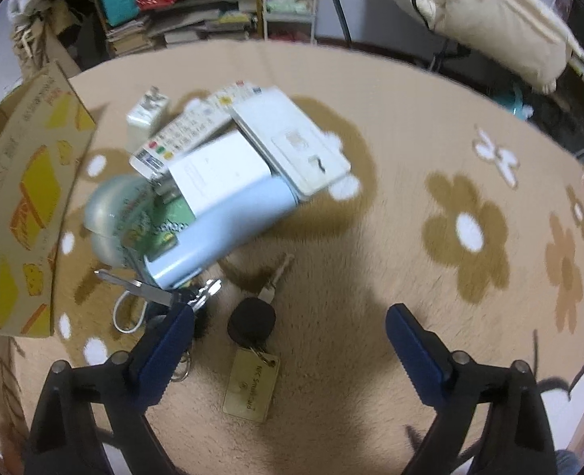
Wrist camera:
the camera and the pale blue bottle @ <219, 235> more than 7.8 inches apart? no
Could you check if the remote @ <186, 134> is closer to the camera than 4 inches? no
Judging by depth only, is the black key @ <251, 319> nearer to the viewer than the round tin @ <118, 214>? no
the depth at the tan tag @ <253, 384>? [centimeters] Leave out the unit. 13.0
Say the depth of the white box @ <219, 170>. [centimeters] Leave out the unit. 15.9
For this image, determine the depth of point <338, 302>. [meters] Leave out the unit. 0.152
